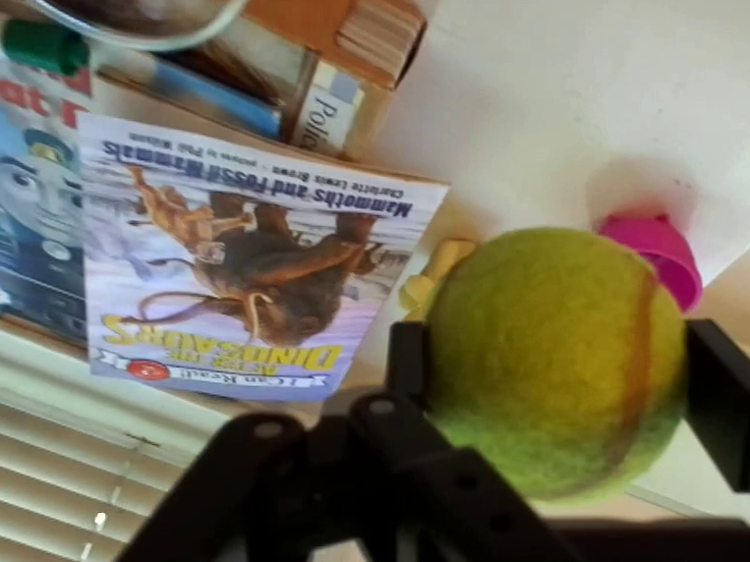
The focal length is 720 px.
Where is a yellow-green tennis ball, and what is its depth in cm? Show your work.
Position in the image: (557, 328)
Opposite edges: (555, 229), (555, 499)
Size in pixels = 499 − 229 = 270 px
Real size ≈ 5.6 cm
Depth = focal length × real size ÷ size in pixels = 720 × 5.6 ÷ 270 = 14.9 cm
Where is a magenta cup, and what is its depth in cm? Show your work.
Position in the image: (649, 235)
Opposite edges: (626, 218), (701, 288)
Size in pixels = √((701 − 626)² + (288 − 218)²) = 103 px
Real size ≈ 4.9 cm
Depth = focal length × real size ÷ size in pixels = 720 × 4.9 ÷ 103 = 34.3 cm
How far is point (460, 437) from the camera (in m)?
0.148
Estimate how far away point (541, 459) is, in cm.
14.1
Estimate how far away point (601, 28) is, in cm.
29.6
